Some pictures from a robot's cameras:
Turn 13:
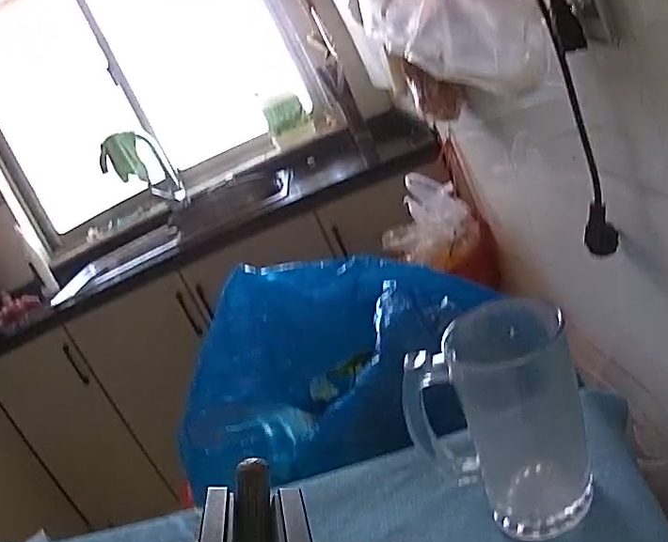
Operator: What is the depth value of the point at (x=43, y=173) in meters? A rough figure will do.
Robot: 2.0
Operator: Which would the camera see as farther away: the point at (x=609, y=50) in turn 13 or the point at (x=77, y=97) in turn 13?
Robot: point at (x=77, y=97) in turn 13
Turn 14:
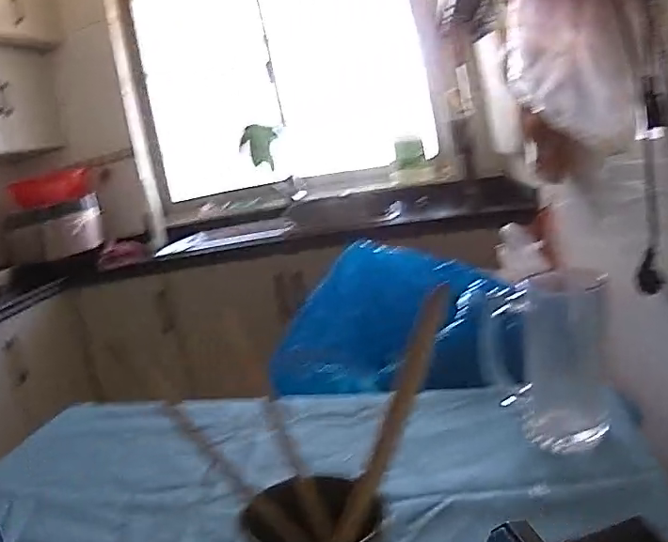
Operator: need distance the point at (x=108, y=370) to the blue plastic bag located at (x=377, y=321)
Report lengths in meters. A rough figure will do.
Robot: 1.2
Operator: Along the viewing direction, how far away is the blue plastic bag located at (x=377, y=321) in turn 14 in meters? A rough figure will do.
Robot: 0.9
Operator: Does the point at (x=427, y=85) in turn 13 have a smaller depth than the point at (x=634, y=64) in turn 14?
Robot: No
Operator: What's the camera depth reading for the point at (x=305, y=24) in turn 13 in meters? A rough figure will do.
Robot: 1.7
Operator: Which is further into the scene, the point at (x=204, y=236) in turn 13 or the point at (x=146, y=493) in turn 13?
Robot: point at (x=146, y=493) in turn 13
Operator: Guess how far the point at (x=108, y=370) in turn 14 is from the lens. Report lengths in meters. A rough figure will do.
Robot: 1.8
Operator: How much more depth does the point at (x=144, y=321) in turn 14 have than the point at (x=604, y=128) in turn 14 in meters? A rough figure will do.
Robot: 1.1
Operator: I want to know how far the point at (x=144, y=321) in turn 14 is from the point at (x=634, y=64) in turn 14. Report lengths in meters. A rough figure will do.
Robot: 1.5
